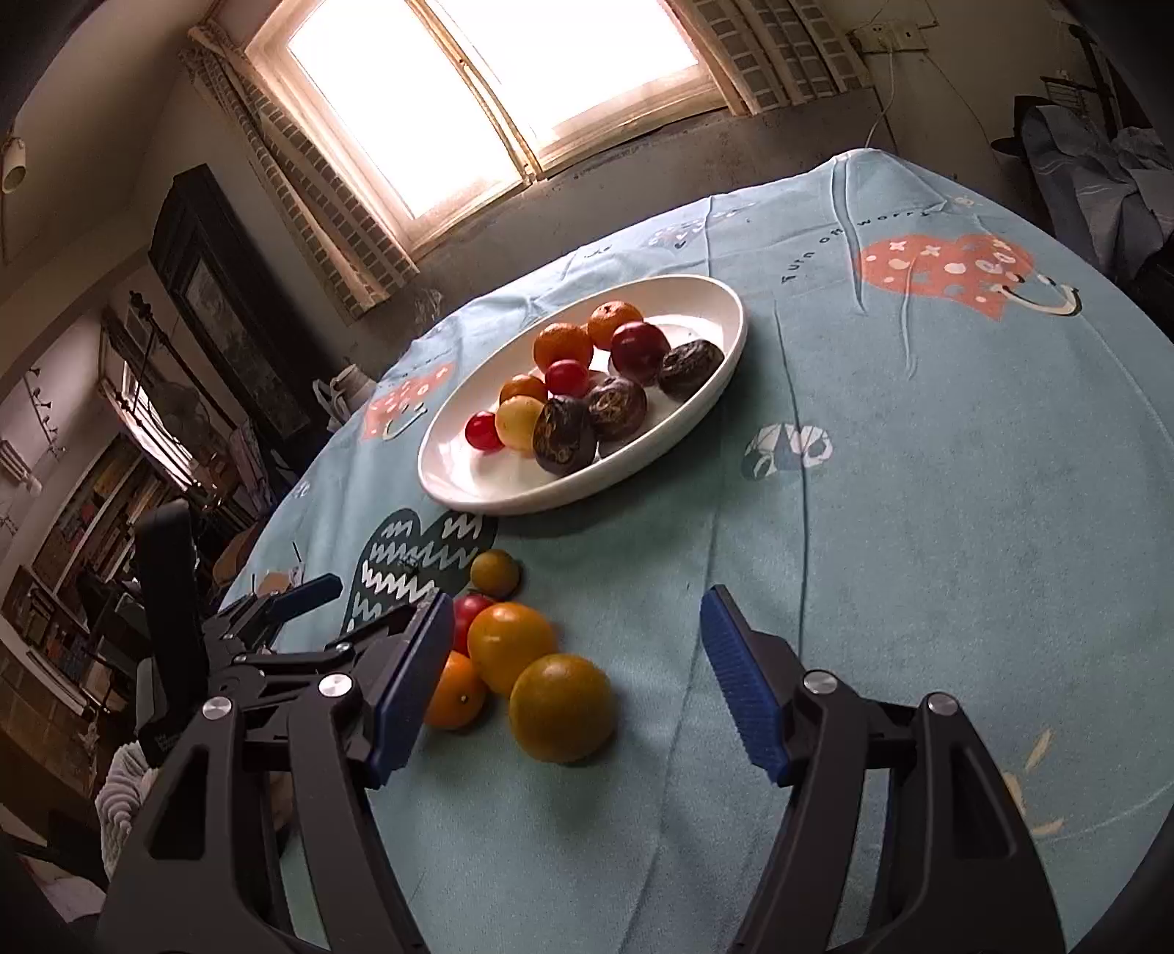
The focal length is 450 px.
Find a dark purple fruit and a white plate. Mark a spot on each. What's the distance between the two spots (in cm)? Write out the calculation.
Dark purple fruit: pixel (564, 439), depth ≈ 24.8 cm
White plate: pixel (690, 306), depth ≈ 32.4 cm
Gap in the image plane ≈ 14.6 cm
Depth gap = 32.4 − 24.8 = 7.6 cm
Straight-line distance = √(gap in the image plane² + depth gap²) = √(14.6² + 7.6²) = 16.5 cm
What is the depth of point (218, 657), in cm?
15.0
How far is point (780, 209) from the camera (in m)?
0.391
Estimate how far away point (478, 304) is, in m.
0.784
